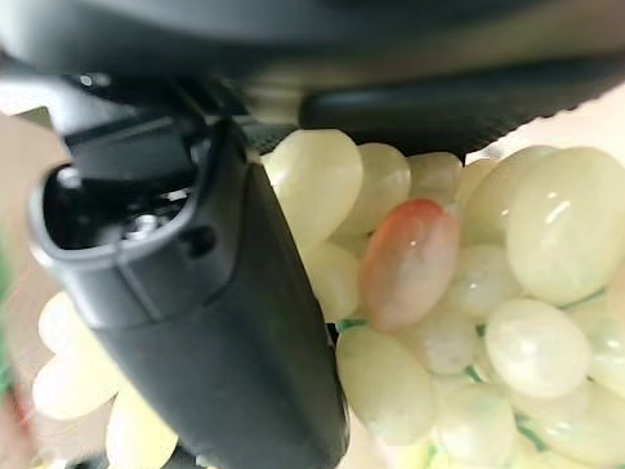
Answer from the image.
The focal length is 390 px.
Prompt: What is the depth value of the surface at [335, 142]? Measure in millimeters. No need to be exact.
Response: 75

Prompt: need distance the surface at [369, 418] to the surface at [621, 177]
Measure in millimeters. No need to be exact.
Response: 70

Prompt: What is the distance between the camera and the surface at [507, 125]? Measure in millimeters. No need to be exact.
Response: 69

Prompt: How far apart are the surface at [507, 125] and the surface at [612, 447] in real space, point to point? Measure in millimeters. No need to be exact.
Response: 78

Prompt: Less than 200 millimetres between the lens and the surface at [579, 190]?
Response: yep

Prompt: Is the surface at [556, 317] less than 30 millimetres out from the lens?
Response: nope

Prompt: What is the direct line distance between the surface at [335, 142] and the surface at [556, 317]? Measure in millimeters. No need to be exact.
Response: 57

